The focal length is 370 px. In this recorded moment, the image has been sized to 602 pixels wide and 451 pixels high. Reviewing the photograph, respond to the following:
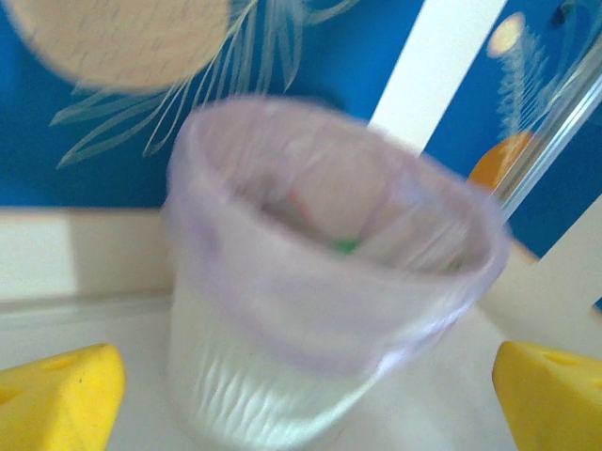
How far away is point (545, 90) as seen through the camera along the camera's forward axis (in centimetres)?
60.5

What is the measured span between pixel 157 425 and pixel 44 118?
32.0 cm

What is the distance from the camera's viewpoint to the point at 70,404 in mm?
75

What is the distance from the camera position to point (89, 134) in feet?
1.183

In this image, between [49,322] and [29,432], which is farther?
[49,322]

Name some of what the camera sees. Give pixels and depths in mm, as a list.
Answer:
- bin (310, 310): 209 mm

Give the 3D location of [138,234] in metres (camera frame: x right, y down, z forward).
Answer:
(-0.201, 0.012, 0.454)

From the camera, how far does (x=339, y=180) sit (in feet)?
1.453

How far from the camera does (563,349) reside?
66.3 cm

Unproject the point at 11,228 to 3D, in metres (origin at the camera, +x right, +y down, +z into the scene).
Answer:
(-0.304, 0.004, 0.384)

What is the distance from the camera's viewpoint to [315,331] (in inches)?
8.63

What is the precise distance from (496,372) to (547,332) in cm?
74.0

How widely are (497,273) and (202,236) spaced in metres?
0.206

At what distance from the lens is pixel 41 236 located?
15.88 inches

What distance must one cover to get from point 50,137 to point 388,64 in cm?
37.8

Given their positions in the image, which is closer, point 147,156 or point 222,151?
point 222,151

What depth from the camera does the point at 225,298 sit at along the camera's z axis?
0.222 metres
